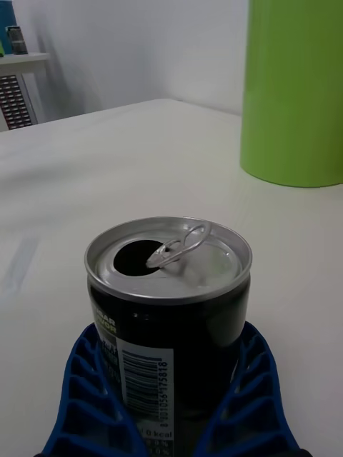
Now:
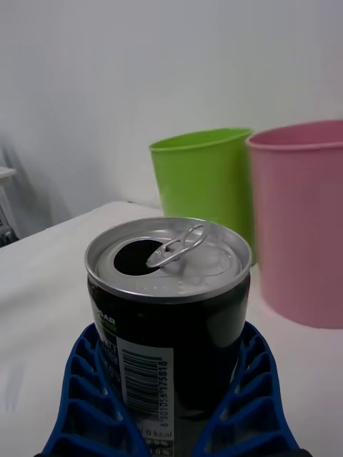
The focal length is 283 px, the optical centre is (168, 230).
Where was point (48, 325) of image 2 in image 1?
[72, 205]
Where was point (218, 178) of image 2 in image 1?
out of view
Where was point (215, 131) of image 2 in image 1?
out of view
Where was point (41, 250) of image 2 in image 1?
[70, 133]
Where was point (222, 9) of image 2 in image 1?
out of view
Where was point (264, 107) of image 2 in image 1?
out of view
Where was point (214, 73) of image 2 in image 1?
out of view
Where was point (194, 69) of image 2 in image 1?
out of view
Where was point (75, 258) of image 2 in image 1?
[110, 144]
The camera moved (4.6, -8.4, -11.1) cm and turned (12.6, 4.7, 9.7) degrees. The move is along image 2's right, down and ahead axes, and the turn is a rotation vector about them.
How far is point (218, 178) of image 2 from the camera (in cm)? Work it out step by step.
Same point in image 1: out of view, so can't triangulate
Estimated depth ≈ 39.4 cm
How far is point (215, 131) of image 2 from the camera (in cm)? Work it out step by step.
Same point in image 1: out of view, so can't triangulate
Estimated depth ≈ 50.0 cm
